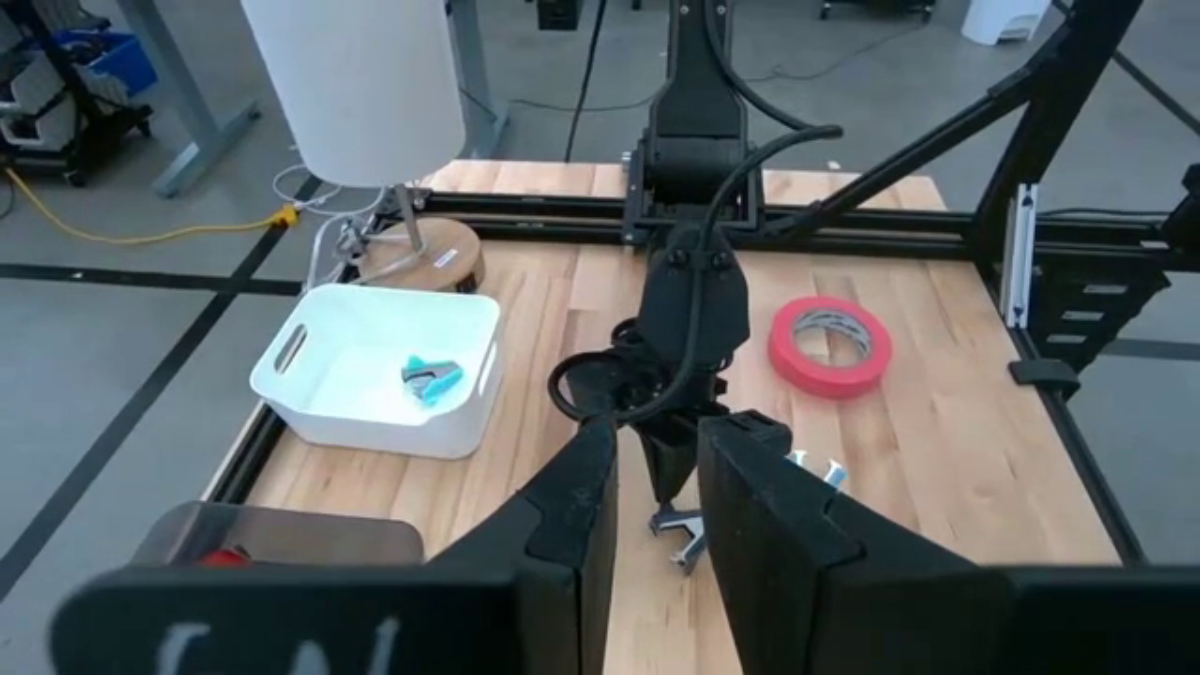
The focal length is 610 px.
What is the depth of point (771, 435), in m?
0.380
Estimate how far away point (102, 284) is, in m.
2.036
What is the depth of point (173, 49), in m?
2.367
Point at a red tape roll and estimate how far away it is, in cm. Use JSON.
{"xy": [835, 315], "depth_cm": 64.1}
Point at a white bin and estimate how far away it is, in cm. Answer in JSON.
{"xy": [357, 329], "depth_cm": 61.4}
